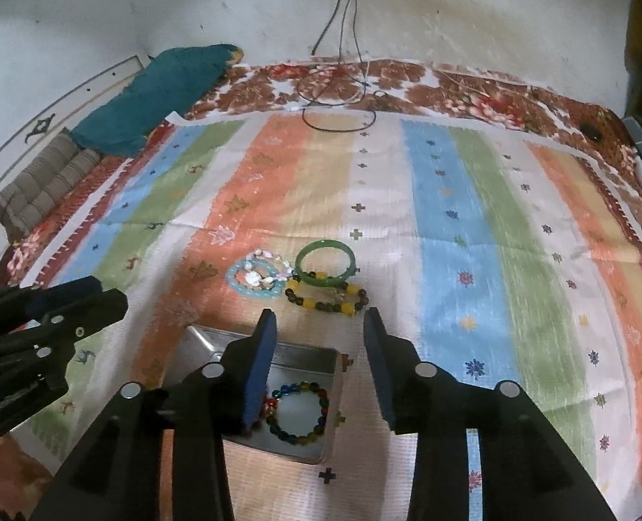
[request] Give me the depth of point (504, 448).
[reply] Point (504, 448) sits about 0.051 metres away.
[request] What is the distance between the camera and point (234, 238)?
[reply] Roughly 0.383 metres from the viewpoint.
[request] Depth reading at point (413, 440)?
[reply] Roughly 0.207 metres.
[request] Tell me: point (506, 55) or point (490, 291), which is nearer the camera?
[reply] Point (490, 291) is closer.
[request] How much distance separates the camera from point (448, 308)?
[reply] Depth: 0.292 metres.
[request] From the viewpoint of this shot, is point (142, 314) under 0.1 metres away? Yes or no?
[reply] No.
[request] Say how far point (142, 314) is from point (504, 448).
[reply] Close to 0.370 metres.
